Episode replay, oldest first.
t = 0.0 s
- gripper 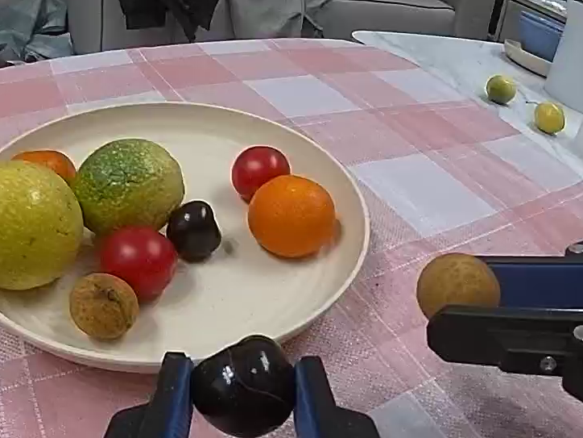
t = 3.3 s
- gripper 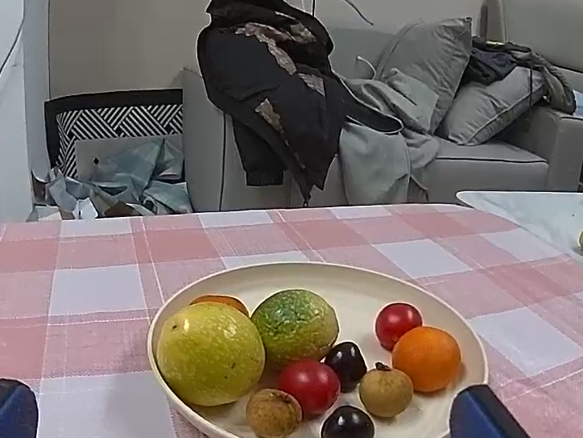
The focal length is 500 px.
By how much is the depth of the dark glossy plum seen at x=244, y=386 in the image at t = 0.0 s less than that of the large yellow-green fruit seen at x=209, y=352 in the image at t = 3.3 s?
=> 0.091 m
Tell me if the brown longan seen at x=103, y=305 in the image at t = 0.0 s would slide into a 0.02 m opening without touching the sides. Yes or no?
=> no
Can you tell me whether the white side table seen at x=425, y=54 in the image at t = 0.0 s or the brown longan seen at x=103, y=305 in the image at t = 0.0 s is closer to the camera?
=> the brown longan
